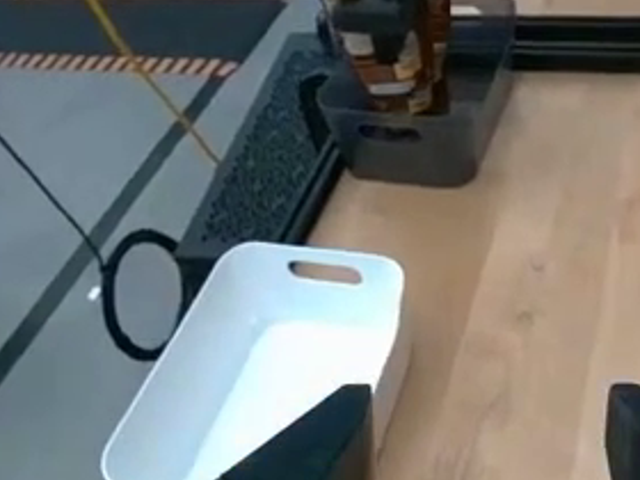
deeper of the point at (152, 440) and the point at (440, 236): the point at (440, 236)
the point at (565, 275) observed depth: 551 mm
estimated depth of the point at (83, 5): 3312 mm
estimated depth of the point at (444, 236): 613 mm
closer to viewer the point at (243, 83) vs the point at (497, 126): the point at (497, 126)
